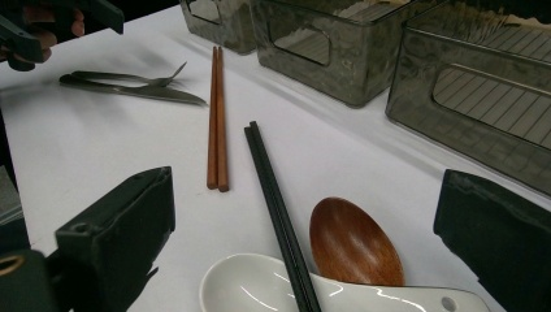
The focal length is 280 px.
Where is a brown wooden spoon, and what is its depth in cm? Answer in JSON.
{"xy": [356, 259], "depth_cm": 14.8}
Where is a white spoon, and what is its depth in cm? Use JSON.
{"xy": [246, 285], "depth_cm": 14.3}
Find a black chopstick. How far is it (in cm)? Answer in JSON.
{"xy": [295, 264], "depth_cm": 14.8}
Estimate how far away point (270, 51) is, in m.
0.306
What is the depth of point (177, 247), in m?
0.180
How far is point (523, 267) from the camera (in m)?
0.063
